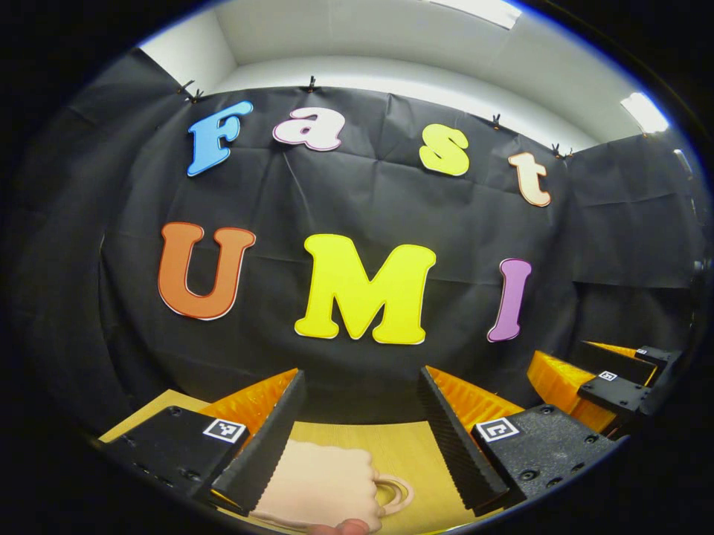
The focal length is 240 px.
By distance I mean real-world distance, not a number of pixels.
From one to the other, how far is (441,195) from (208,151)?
78.5 cm

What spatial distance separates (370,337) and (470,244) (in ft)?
1.397

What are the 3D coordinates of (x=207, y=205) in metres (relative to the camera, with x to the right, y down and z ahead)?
(-0.439, -0.208, 0.579)

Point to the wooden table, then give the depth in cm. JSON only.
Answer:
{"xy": [406, 446], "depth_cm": 47.2}

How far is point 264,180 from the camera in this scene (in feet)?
2.000

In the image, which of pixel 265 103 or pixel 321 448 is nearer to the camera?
pixel 321 448

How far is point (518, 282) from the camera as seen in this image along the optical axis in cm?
64.1

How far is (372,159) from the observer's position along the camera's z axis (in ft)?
2.144

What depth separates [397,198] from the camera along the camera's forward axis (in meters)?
0.648

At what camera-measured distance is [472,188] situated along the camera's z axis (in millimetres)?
689

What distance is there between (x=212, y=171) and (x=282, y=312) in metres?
0.541

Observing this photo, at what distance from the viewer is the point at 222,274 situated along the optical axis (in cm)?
56.1

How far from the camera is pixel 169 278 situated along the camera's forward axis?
531mm

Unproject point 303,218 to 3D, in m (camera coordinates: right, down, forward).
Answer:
(-0.144, -0.149, 0.609)

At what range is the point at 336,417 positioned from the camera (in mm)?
557

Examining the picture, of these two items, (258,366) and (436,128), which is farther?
(436,128)

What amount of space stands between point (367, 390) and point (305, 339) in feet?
0.776
